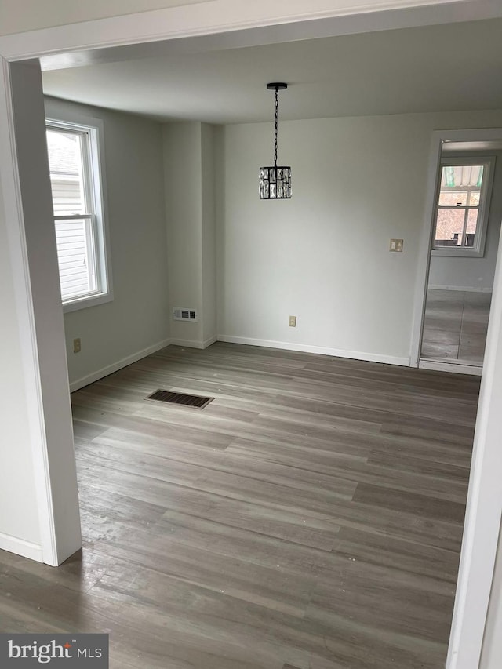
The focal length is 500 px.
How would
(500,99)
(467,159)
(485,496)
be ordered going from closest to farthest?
1. (485,496)
2. (500,99)
3. (467,159)

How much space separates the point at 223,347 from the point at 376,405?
2019mm

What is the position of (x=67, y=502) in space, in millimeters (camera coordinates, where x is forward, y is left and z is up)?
(2213, 816, -745)

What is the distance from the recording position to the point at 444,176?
29.3 feet

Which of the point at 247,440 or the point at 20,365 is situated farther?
the point at 247,440

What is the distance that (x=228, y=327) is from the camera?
5641mm

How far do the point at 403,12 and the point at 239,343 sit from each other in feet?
14.7

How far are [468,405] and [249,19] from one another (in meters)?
3.46

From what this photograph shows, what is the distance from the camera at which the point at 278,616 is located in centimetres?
197

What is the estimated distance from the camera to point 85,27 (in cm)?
160

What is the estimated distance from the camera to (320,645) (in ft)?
6.07

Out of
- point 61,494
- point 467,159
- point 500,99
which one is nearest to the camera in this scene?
point 61,494

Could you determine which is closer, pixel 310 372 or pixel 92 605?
pixel 92 605

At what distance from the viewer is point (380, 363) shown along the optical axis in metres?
4.96

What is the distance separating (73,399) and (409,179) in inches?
138

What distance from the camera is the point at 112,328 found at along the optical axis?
15.2 ft

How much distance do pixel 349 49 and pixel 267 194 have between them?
151cm

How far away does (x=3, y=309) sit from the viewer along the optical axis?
1.99 metres

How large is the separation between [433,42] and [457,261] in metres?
7.00

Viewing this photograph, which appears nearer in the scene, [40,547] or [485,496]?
[485,496]

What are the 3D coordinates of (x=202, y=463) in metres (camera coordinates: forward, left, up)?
(3.08, 0.30, -0.80)

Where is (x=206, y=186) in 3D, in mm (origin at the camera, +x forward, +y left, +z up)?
(5141, 457, 1528)

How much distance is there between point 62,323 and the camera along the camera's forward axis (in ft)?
6.86
